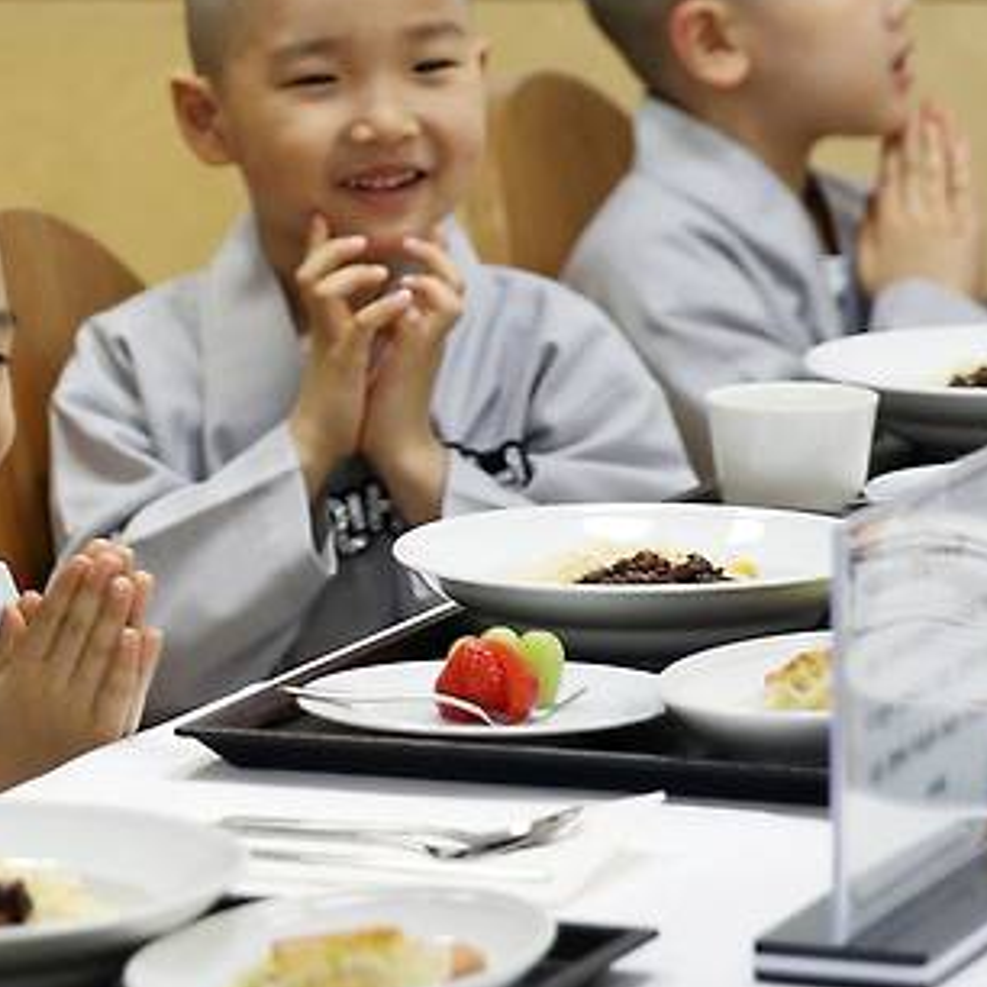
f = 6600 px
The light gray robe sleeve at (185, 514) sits 368 cm from the camera.
